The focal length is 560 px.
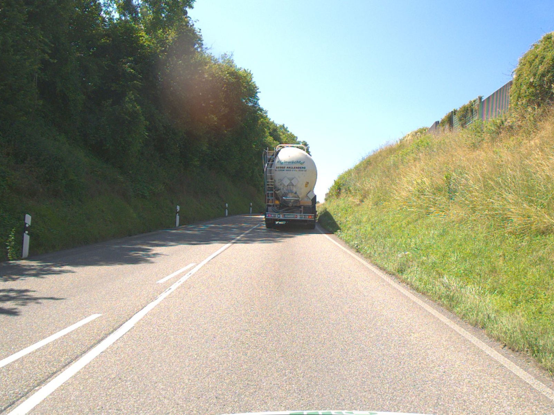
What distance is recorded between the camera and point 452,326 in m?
7.07

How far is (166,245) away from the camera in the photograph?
59.4ft

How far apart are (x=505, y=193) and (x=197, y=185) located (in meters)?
31.6

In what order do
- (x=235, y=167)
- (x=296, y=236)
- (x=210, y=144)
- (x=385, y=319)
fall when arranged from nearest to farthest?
(x=385, y=319)
(x=296, y=236)
(x=210, y=144)
(x=235, y=167)

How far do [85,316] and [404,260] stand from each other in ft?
24.0

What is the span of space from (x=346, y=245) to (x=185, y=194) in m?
20.0

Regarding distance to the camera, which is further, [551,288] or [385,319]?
[551,288]

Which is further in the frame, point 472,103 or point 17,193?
point 472,103

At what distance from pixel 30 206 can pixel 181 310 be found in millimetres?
11331

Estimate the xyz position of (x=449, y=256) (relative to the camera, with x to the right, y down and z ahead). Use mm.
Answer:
(3808, 1031, 12213)

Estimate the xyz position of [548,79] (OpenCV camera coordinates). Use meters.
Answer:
(9.68, -4.34, 19.45)

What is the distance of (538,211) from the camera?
11.3 metres

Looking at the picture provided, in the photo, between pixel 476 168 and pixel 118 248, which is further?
pixel 118 248

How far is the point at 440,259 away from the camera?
12.3 m

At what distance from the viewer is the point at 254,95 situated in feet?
168

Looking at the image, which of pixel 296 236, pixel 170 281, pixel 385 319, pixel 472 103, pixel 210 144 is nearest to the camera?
pixel 385 319

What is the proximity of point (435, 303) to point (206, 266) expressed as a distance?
616 centimetres

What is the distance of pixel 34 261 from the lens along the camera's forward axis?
13.4m

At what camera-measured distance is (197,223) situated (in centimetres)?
3071

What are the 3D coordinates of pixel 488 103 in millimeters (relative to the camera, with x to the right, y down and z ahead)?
(11959, -5595, 31070)

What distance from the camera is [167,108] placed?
33.9 meters

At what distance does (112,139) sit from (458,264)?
2051 centimetres

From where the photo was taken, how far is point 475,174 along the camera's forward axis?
15.7 metres
